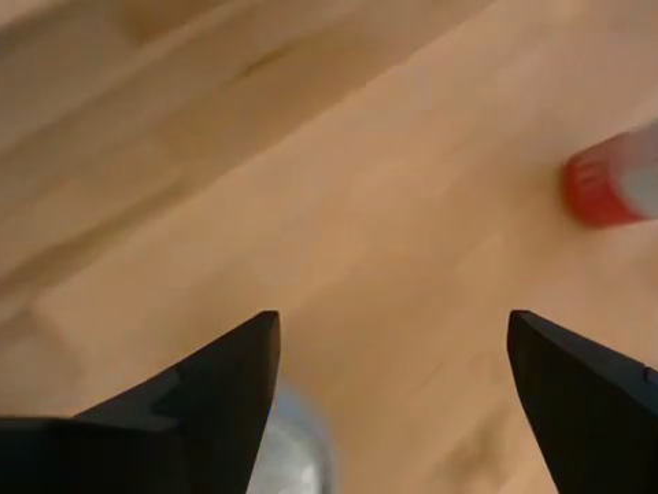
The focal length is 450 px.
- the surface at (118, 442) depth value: 5 centimeters
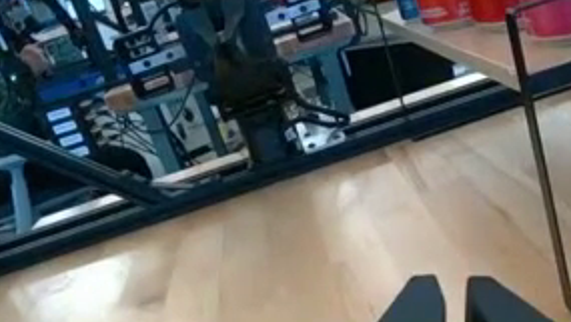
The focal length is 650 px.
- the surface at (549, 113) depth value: 66 centimeters
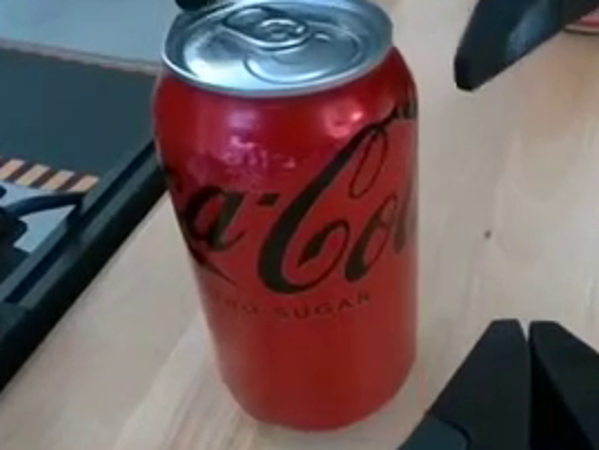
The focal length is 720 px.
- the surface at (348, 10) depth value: 18 centimeters
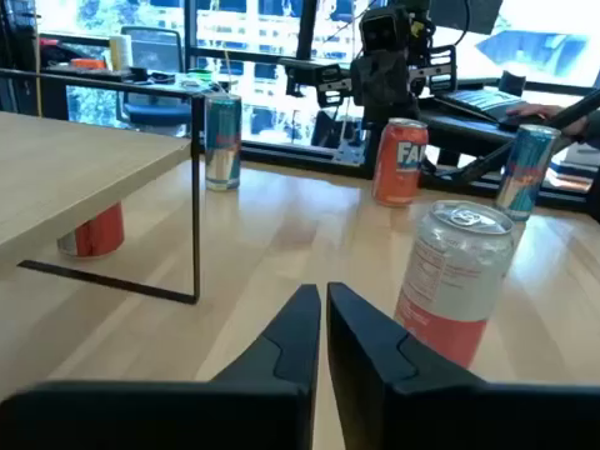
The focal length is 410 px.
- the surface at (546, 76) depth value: 321 centimeters
